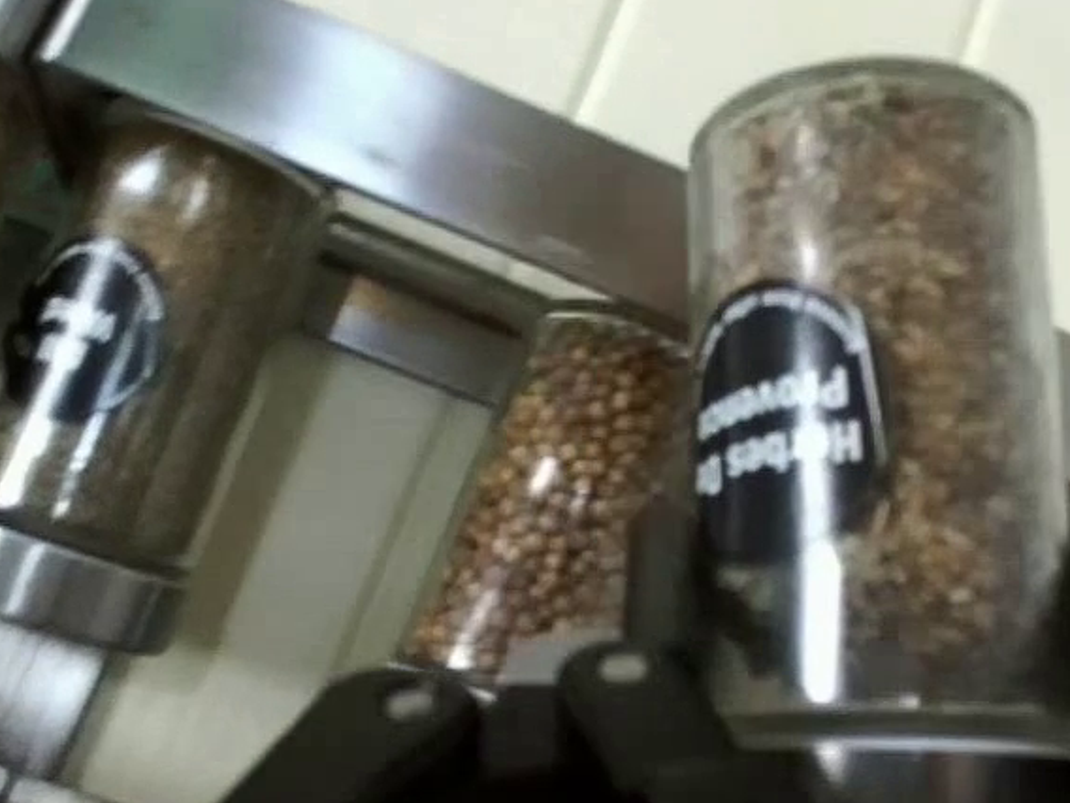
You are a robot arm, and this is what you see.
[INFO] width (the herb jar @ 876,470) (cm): 3.9
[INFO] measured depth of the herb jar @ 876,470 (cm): 14.2
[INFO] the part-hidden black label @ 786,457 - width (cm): 2.1
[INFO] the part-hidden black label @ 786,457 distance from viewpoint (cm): 14.4
